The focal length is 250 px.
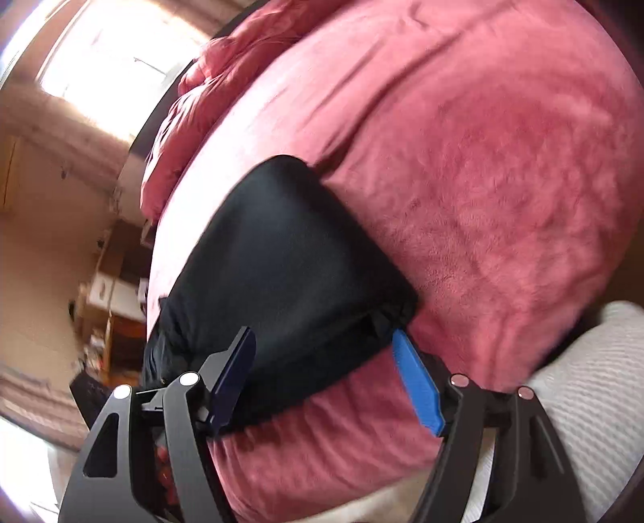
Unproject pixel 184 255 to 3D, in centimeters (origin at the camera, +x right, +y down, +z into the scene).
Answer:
(-25.9, -2.7, 41.7)

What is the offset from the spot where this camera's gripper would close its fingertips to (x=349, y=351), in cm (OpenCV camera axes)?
(1.4, 0.8, 0.1)

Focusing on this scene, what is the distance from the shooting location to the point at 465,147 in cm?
13.3

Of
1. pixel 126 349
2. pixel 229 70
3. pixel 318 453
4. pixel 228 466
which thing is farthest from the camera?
pixel 126 349

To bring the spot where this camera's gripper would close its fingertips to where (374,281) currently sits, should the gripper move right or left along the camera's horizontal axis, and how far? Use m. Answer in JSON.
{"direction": "right", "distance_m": 0.025}

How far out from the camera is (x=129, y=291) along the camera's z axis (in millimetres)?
1352

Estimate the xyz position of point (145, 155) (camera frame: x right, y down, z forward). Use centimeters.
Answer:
(-129.5, -84.1, 133.7)

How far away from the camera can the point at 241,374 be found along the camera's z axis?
0.097 m

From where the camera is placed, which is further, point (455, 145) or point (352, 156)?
point (352, 156)

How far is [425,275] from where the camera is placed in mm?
131

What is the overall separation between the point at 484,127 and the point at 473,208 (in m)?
0.069

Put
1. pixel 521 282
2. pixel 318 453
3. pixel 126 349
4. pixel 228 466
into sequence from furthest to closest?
pixel 126 349 → pixel 228 466 → pixel 318 453 → pixel 521 282

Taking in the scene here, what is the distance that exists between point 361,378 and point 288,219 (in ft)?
0.362

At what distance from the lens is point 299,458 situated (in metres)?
0.134

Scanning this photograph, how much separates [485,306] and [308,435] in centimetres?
13.3

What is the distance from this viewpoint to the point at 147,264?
6.116 feet

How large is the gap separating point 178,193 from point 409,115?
0.842 metres

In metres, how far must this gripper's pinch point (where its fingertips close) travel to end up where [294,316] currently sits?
0.021

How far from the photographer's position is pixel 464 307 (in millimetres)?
108

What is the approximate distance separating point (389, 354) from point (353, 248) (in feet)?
0.205

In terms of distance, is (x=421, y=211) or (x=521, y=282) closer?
(x=521, y=282)

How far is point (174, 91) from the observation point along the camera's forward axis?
3.725 feet

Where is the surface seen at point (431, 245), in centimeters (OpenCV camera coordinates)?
(6.5, -1.4, 13.7)

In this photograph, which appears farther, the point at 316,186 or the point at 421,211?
the point at 316,186

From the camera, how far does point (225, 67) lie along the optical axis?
0.798 metres

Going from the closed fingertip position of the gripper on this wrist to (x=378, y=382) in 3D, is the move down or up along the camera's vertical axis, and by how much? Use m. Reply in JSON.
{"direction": "down", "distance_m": 0.026}
